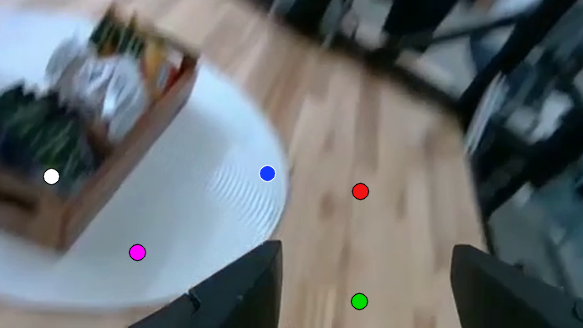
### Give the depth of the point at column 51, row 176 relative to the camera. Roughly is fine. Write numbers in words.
three hundred seventeen millimetres

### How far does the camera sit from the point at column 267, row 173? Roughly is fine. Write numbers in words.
four hundred ninety-six millimetres

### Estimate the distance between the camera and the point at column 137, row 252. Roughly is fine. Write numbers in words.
three hundred sixty-three millimetres

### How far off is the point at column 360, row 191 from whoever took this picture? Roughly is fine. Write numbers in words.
five hundred forty-nine millimetres

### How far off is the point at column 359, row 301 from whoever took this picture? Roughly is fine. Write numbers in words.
four hundred twenty millimetres

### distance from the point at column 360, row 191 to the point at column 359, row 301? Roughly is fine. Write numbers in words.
one hundred sixty-eight millimetres

